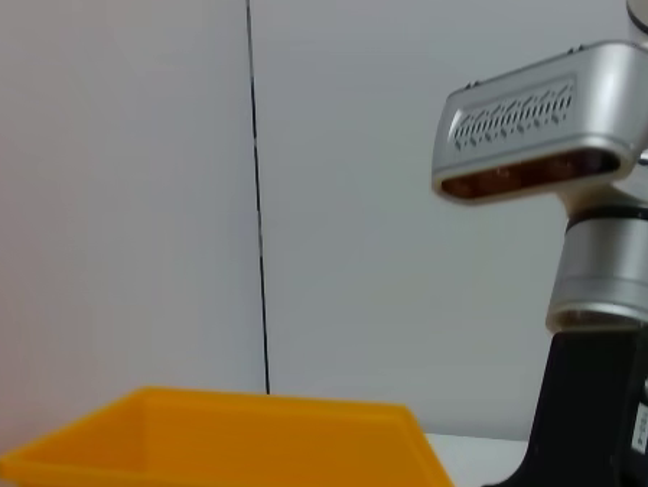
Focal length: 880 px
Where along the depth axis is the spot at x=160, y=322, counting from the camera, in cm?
Around 70.9 cm
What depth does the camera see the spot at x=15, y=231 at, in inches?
Around 21.8 in
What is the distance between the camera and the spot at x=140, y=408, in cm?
Around 56.8 cm
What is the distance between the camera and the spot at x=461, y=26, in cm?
Around 78.6 cm
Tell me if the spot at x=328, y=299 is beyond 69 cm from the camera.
Yes
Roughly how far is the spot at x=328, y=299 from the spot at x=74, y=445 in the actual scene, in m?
Around 0.390 m
